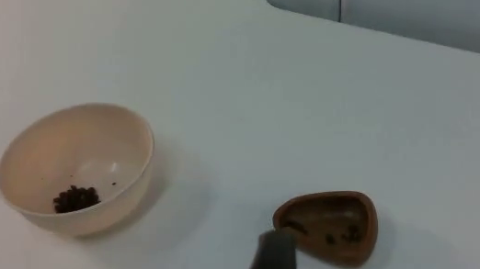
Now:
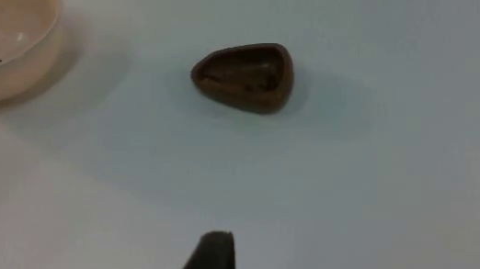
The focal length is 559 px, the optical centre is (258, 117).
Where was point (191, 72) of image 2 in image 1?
[273, 217]
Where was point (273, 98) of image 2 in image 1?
[356, 255]
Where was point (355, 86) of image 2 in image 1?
[442, 244]
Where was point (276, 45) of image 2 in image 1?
[360, 194]
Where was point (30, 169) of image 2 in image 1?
out of view
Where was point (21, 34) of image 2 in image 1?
[115, 164]
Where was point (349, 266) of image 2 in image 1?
out of view
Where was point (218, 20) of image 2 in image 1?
[300, 157]
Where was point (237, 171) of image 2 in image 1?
out of view
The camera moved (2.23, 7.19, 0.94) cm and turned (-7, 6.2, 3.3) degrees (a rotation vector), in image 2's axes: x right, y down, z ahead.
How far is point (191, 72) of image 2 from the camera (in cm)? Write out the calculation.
Match in image 1: (273, 217)
Lens distortion: small
Without the rotation = (273, 217) rotated by (7, -6.2, -3.3) degrees = (216, 149)
Parallax in y = 149 - 72 = 77 px
Pixels from centre = 149 - 117 = 32 px
Depth = (focal length · move down - pixels from centre · move ahead) / parallax = (559 · 7.19 - 32 · 0.94) / 77 = (4019.21 - 30.08) / 77 = 3989.13 / 77 = 51.8 cm
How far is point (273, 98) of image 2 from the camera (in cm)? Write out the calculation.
Match in image 1: (356, 255)
Lens distortion: small
Without the rotation = (356, 255) rotated by (7, -6.2, -3.3) degrees = (299, 179)
Parallax in y = 179 - 98 = 81 px
Pixels from centre = 179 - 117 = 62 px
Depth = (focal length · move down - pixels from centre · move ahead) / parallax = (559 · 7.19 - 62 · 0.94) / 81 = (4019.21 - 58.28) / 81 = 3960.93 / 81 = 48.9 cm
